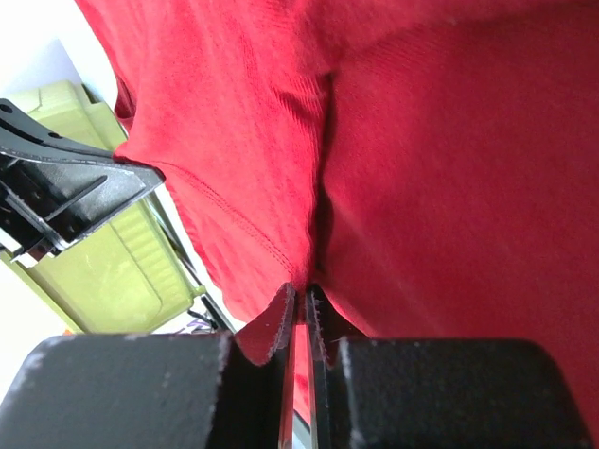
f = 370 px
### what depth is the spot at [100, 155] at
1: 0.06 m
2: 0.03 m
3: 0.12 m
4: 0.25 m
4

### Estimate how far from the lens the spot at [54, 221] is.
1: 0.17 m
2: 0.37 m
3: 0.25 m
3

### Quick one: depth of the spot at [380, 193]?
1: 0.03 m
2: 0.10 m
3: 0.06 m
2

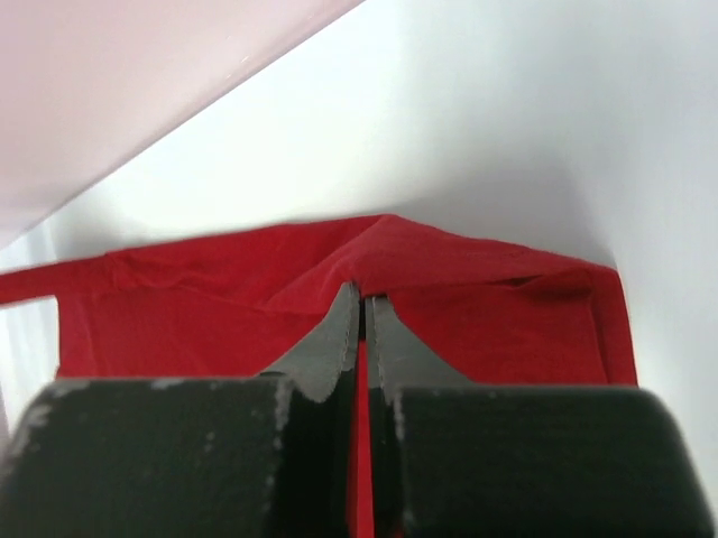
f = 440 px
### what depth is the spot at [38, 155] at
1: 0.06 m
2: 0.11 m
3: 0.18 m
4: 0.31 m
4

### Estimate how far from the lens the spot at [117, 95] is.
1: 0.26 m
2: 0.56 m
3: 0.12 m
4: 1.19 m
1

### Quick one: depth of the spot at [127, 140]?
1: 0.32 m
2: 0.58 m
1

